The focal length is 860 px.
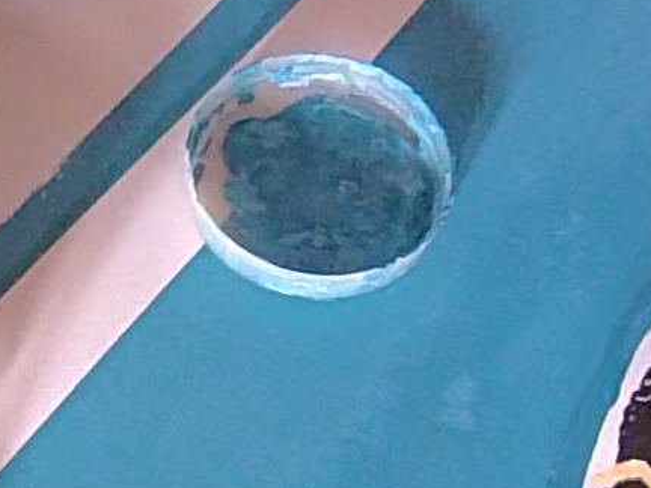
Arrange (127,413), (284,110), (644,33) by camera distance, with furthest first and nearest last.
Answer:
1. (644,33)
2. (284,110)
3. (127,413)

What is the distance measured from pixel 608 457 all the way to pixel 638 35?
179 millimetres

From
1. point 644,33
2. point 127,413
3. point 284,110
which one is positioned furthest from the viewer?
point 644,33

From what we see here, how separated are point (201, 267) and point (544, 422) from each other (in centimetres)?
12.0

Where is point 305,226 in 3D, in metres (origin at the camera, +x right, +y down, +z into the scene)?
(-0.007, -0.006, 0.297)

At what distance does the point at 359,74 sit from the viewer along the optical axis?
317 mm

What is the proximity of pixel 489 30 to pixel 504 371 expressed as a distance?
0.141 metres

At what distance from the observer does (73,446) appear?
0.250 meters

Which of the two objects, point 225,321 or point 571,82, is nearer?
point 225,321

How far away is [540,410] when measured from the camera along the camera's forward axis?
27.7 cm

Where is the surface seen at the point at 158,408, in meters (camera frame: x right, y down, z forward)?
(-0.052, 0.051, 0.260)

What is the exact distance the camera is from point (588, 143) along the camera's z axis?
0.332 m

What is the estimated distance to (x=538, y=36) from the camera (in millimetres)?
353

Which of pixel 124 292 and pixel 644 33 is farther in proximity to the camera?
pixel 644 33

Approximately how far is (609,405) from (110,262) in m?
0.166

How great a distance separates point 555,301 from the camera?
0.977 ft

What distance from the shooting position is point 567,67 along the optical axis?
1.143 feet

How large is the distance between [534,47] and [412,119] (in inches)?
2.69

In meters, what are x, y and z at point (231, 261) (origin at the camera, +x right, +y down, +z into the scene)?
(-0.031, 0.006, 0.277)

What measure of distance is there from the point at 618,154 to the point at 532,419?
0.371 ft

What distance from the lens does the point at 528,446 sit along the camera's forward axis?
270 mm

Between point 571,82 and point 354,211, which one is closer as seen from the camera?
point 354,211

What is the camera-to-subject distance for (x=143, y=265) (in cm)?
28.2
